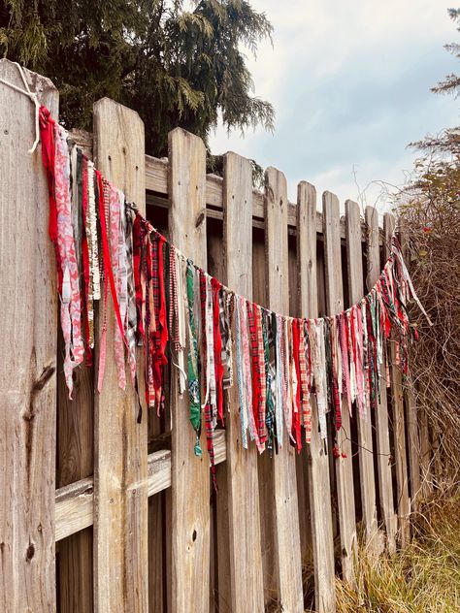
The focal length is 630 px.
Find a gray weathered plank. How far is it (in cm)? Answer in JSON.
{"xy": [117, 408], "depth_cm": 168.9}
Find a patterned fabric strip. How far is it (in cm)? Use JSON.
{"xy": [68, 260], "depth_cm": 151.5}
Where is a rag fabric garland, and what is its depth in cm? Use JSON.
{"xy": [208, 319], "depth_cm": 194.7}
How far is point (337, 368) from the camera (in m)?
2.67
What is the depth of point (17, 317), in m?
1.48
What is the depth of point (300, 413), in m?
2.44
